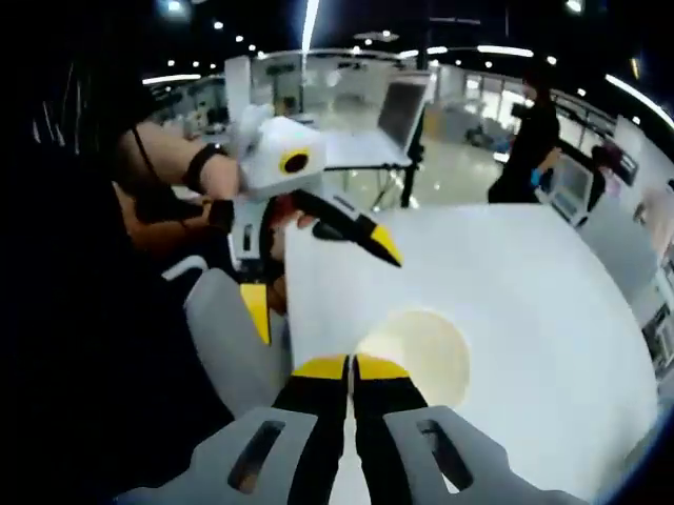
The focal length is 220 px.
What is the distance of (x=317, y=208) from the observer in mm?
228

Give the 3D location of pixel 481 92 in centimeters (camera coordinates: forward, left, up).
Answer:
(334.9, -302.4, 373.8)

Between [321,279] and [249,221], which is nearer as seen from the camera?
[249,221]

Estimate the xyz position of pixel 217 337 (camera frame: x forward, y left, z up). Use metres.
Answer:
(0.219, 0.155, -0.096)

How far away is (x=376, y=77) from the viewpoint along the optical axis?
4162 mm

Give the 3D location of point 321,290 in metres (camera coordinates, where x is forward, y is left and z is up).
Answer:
(0.408, 0.050, -0.064)

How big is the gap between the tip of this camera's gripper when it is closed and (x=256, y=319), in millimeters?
84

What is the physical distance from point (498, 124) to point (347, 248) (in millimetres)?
5376

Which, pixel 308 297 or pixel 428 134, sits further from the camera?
pixel 428 134

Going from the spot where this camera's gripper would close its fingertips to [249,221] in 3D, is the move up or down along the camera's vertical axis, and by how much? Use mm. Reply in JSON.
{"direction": "up", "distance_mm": 86}

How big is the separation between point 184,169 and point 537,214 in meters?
1.117

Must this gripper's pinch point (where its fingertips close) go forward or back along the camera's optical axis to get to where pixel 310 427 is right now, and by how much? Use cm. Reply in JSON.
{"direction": "back", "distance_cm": 7.8}

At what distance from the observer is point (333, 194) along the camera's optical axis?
22.9 centimetres

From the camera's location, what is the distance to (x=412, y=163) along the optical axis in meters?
0.657

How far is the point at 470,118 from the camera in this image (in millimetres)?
3724

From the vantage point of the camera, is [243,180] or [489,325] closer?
[243,180]

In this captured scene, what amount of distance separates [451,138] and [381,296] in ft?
16.805

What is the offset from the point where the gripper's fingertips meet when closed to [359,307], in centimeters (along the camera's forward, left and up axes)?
(25.5, -0.8, -3.4)

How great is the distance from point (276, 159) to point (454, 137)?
5.282m

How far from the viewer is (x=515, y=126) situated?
130.79 inches

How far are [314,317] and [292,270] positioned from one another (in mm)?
119

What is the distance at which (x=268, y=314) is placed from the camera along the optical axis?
16.1cm

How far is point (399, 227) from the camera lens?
1.813 feet

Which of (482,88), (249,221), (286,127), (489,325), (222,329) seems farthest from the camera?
(482,88)

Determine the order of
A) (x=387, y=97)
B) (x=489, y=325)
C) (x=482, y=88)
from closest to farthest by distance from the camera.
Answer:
(x=489, y=325), (x=387, y=97), (x=482, y=88)

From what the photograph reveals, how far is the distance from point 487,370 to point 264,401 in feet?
1.150

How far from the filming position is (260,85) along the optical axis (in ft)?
11.902
